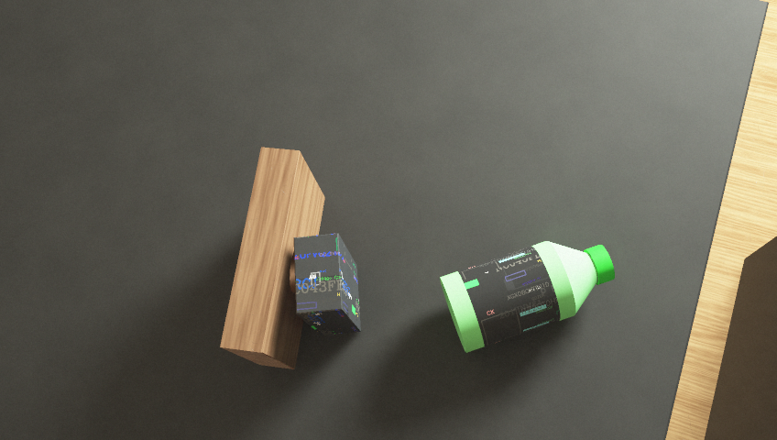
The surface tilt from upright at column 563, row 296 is 54°.
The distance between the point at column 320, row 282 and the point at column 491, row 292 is 13.1 cm.
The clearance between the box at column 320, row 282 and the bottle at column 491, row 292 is 7.1 cm.
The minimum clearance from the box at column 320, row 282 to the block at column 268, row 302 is 0.5 cm.
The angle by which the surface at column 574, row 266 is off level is 36°.
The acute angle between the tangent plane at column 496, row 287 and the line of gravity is 84°.
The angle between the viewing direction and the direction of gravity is 19°.
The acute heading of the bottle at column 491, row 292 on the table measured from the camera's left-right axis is 18°.
